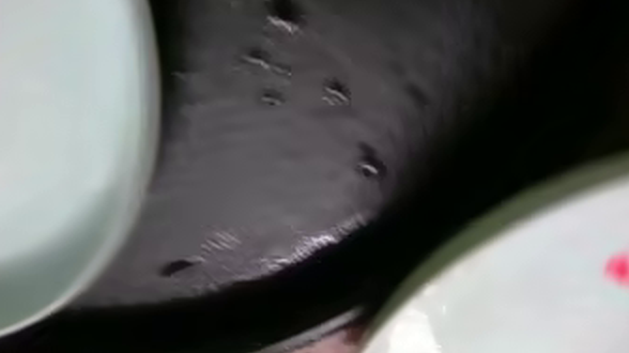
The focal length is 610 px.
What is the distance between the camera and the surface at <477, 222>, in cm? 15.9cm
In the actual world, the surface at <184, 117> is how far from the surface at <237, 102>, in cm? 1.5cm
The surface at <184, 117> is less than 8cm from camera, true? No
